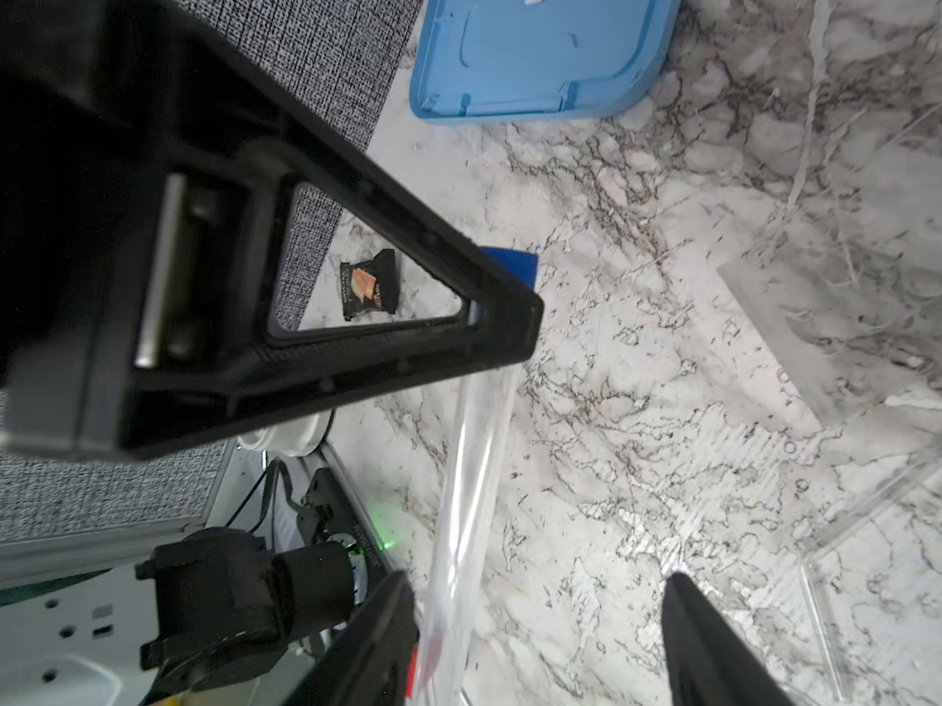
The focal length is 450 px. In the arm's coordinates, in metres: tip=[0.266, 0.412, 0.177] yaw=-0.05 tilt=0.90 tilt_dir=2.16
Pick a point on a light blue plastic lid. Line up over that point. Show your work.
Light blue plastic lid: pixel (564, 57)
Where the gripper would land: (732, 509)
Error right in the image ≈ -0.080 m
Error up in the image ≈ 0.275 m
Image right, in the arm's axes = (cos(yaw), sin(yaw)) = (cos(-0.05), sin(-0.05)) = (0.999, -0.050)
Image up, in the arm's axes = (-sin(yaw), cos(yaw)) = (0.050, 0.999)
Move = error right × image right + error up × image up = -0.080 × (0.999, -0.050) + 0.275 × (0.050, 0.999) = (-0.066, 0.279) m
Goal = tip + move = (0.266, 0.412) + (-0.066, 0.279) = (0.200, 0.691) m
Distance to move = √((-0.066)² + 0.279²) = 0.287 m
Lined up already (within 0.02 m)? 0.287 ≥ 0.02, so no
